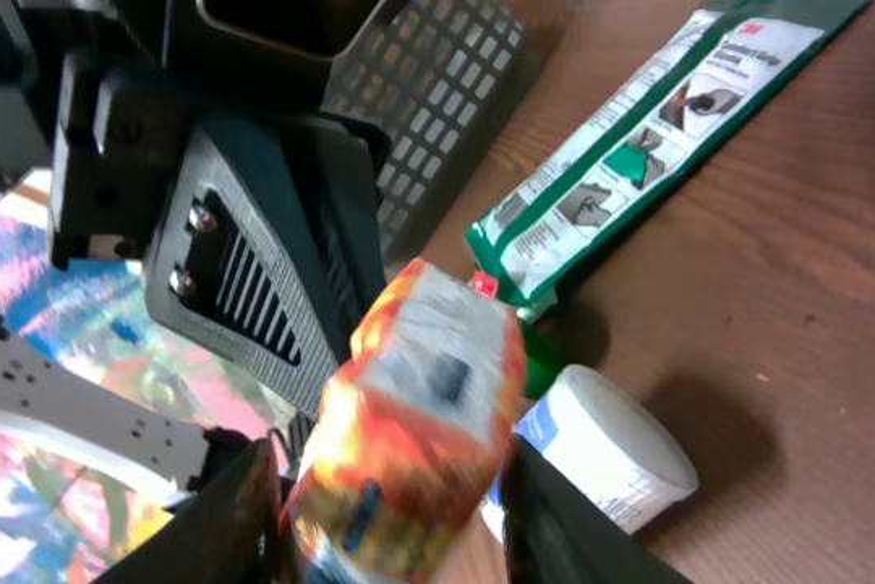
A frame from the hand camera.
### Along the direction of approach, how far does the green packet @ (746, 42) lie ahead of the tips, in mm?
315 millimeters

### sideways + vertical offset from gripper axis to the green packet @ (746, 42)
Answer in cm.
24.3 centimeters to the right, 7.7 centimeters up

